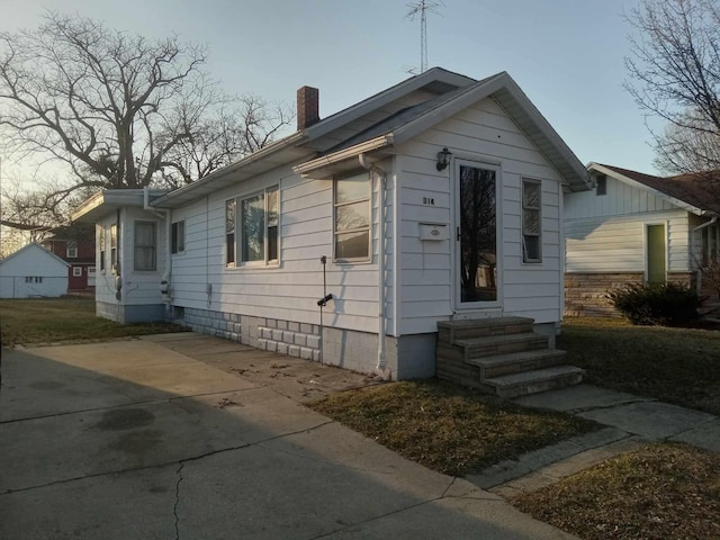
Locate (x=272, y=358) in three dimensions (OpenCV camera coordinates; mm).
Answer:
(-1444, 1463, 8875)

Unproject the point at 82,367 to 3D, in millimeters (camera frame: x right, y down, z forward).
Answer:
(-4149, 1456, 8016)

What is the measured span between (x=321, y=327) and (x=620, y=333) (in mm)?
5966

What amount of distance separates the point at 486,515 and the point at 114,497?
97.8 inches

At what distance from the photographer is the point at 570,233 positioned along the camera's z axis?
18.2m

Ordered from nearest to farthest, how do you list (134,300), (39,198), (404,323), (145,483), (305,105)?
1. (145,483)
2. (404,323)
3. (305,105)
4. (134,300)
5. (39,198)

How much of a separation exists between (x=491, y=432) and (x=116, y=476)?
3.10m

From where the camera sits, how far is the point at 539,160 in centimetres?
845

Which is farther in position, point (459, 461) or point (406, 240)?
point (406, 240)

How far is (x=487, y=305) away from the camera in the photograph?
24.8 feet

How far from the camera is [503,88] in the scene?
7.55m

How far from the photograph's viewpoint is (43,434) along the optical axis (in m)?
4.89

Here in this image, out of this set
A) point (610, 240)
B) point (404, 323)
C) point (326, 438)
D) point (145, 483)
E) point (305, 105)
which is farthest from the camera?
point (610, 240)

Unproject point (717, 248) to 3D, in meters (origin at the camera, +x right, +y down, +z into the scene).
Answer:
(10.28, -0.63, 15.42)

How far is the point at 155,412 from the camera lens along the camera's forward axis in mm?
5617

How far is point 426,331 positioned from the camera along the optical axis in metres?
6.83

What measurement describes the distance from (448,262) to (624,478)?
373cm

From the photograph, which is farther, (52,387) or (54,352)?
(54,352)

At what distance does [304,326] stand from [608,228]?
40.4 feet

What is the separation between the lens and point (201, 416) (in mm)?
5469

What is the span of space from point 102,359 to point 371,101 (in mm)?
5955

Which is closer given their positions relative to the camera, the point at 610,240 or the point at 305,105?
the point at 305,105

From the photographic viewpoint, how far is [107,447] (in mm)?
4602
